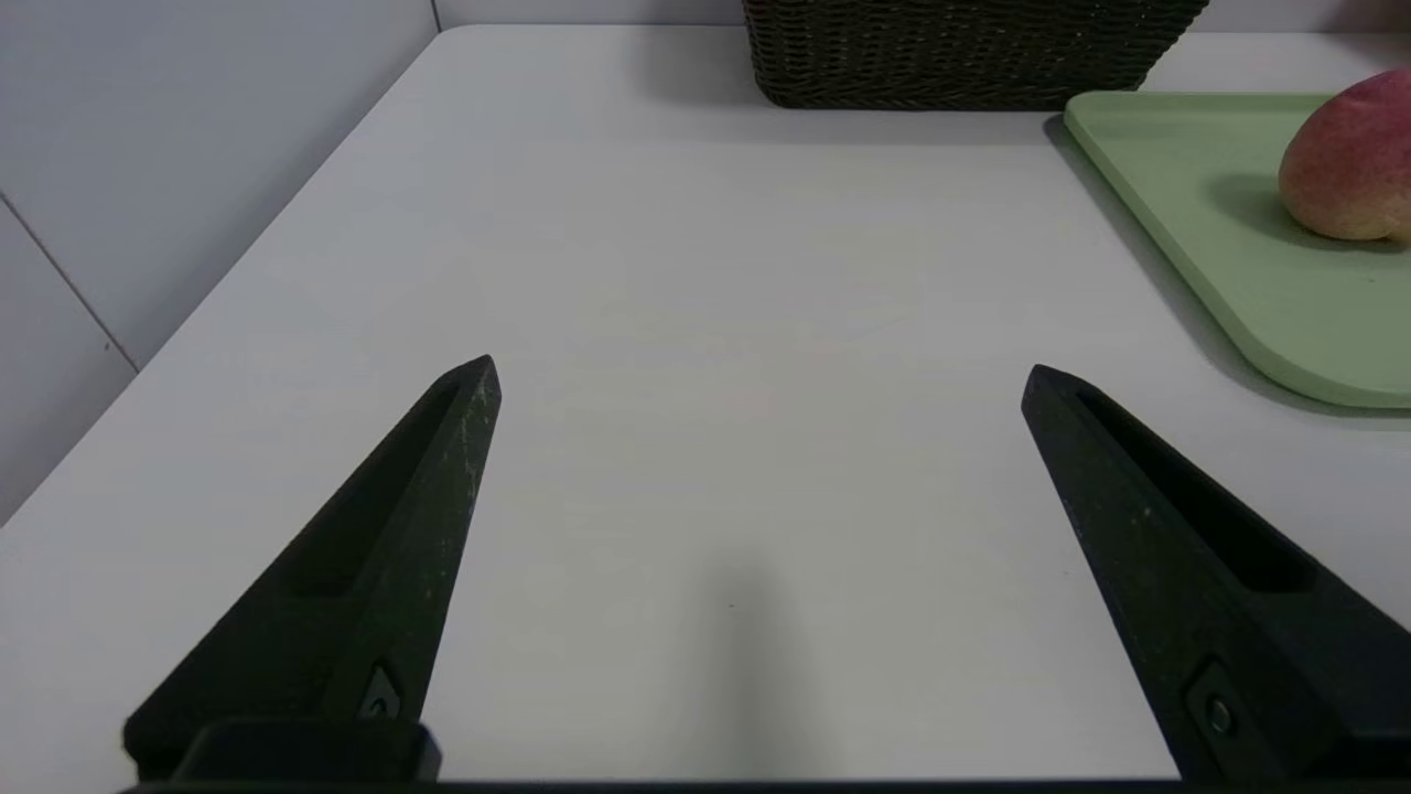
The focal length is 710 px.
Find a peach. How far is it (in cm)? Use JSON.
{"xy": [1349, 159], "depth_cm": 29.9}
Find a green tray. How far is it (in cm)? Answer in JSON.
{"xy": [1189, 211], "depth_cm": 34.4}
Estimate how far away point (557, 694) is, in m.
0.180
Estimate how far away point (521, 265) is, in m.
0.318
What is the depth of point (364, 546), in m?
0.081
